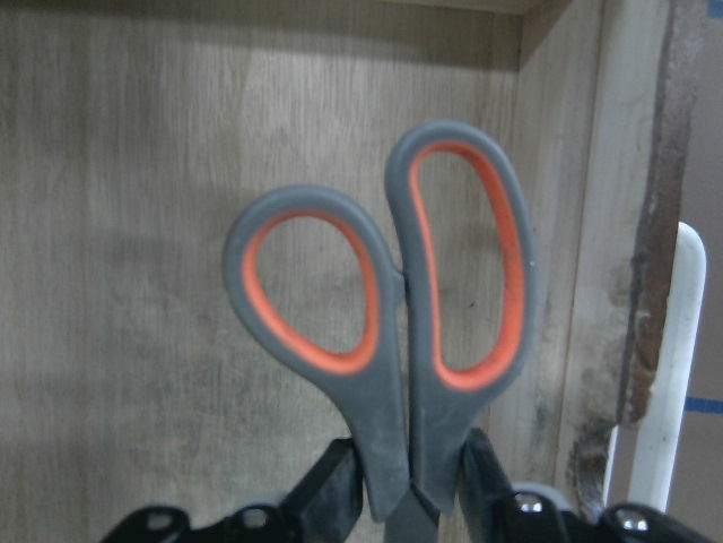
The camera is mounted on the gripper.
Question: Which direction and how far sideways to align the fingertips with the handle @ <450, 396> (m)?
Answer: My estimate is 0.010 m right.

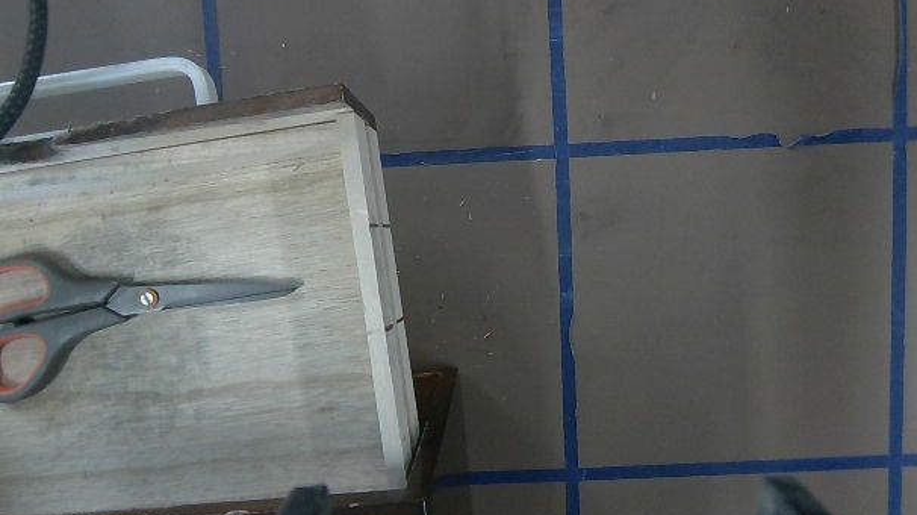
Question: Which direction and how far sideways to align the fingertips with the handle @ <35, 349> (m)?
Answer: My estimate is 0.265 m left.

